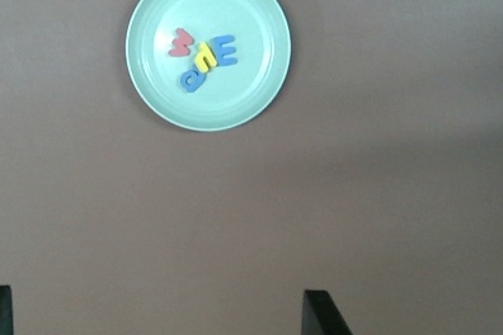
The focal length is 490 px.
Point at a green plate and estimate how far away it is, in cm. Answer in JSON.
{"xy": [203, 12], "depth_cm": 60.9}
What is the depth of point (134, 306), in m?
0.67
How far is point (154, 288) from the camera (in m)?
0.67
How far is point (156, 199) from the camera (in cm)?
65.1
